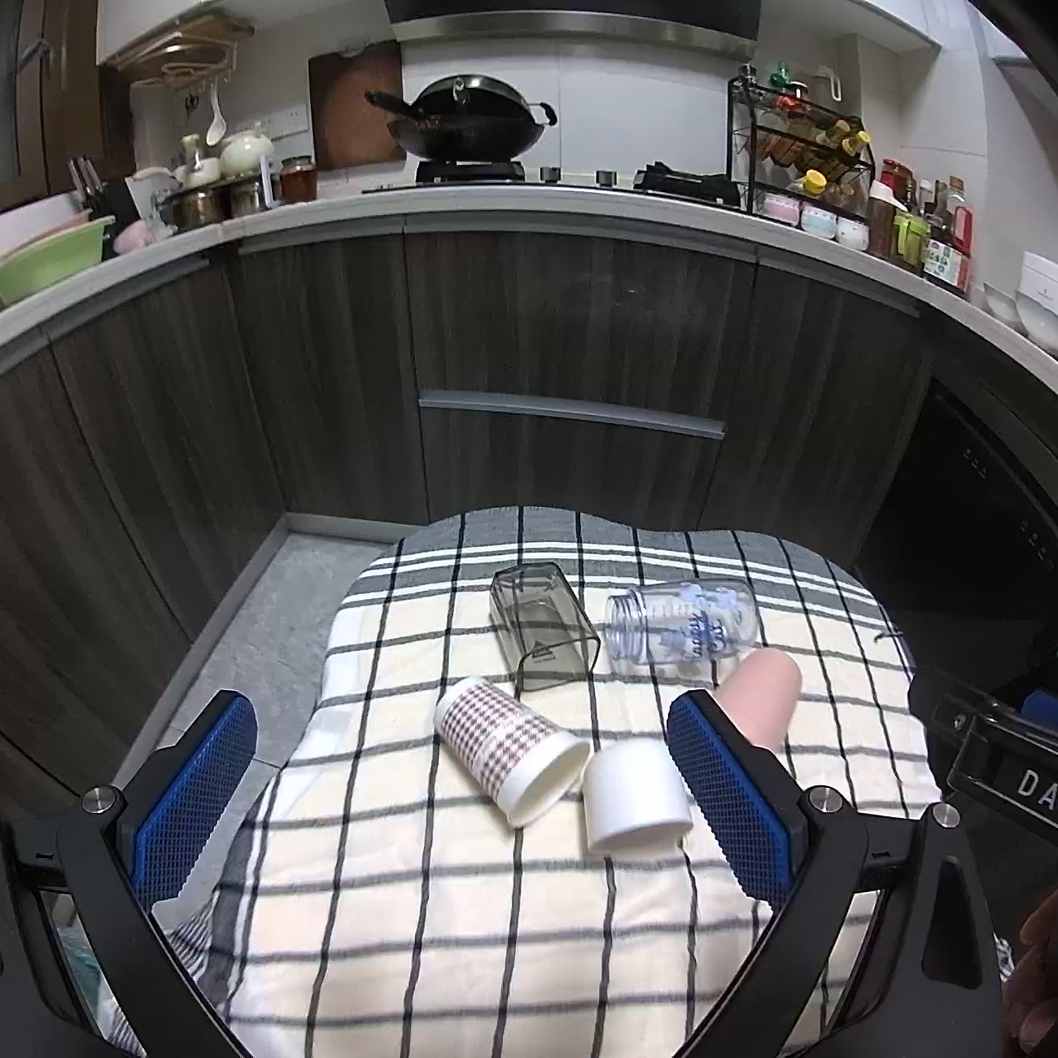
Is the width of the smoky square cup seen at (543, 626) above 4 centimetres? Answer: yes
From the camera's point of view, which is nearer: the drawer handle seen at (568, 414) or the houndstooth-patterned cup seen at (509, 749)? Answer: the houndstooth-patterned cup
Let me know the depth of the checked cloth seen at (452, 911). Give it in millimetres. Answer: 260 millimetres
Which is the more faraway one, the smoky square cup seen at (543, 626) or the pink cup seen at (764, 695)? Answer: the smoky square cup
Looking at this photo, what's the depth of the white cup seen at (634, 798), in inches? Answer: 10.1 inches
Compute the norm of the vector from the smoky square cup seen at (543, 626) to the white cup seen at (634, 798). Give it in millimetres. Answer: 163 millimetres
